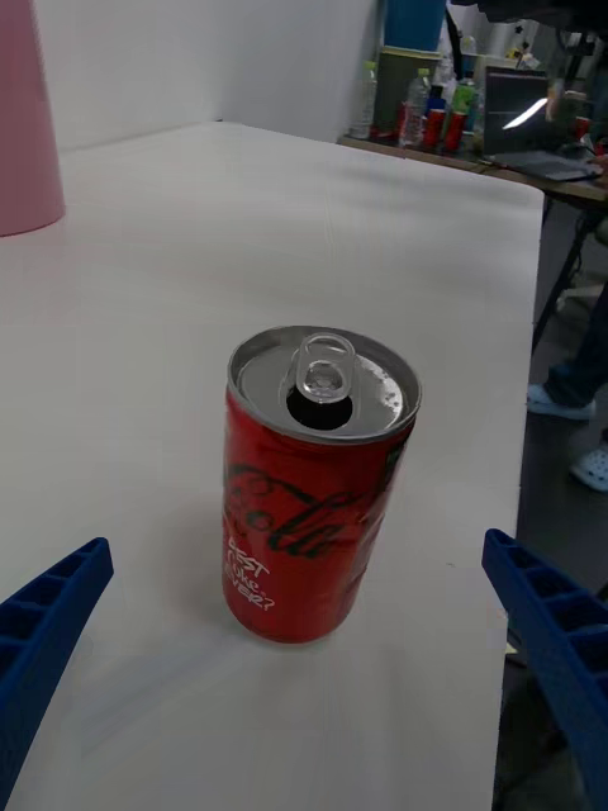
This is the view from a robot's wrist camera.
Operator: The can width?
Robot: 49 mm
Operator: depth from camera for the can
Robot: 125 mm
